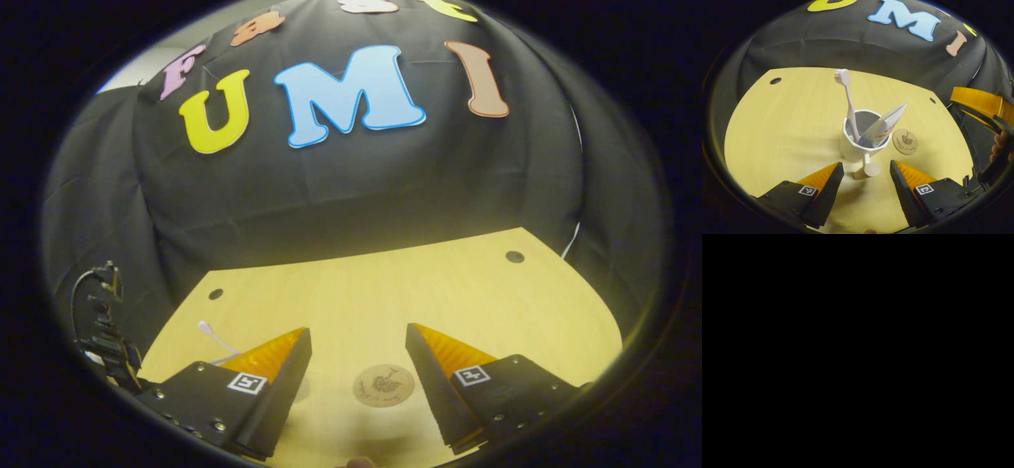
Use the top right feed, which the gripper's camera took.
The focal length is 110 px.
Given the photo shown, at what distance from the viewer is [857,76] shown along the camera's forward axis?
51.0cm

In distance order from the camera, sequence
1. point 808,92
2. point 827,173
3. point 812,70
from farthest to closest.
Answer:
point 812,70 → point 808,92 → point 827,173

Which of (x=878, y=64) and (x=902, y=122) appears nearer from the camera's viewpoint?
(x=902, y=122)

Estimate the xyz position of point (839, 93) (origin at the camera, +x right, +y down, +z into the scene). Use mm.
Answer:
(-69, -98, 370)

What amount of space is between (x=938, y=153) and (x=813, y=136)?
0.432 metres

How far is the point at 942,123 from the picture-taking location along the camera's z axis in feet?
1.408

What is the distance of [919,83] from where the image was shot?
2.013 ft

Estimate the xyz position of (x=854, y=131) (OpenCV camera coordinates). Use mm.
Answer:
(-6, 27, 168)

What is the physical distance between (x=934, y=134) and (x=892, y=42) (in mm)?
568

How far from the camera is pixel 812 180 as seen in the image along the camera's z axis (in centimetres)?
8.4

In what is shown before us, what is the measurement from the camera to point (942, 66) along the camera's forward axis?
449 mm

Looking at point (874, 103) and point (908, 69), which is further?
point (908, 69)

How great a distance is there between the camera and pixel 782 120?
0.784 feet

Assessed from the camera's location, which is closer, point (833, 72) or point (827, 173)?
point (827, 173)

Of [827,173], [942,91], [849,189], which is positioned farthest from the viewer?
[942,91]

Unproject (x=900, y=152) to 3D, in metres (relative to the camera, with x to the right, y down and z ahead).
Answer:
(0.120, 0.114, 0.260)

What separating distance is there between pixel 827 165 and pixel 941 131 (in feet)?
1.670

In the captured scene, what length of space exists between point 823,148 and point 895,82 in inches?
22.42

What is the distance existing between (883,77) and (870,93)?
24.3 cm

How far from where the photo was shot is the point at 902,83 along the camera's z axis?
59.2 centimetres

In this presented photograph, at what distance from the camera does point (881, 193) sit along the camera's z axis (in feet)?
0.551

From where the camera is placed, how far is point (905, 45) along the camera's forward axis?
1.355 ft

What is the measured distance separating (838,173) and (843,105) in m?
0.247
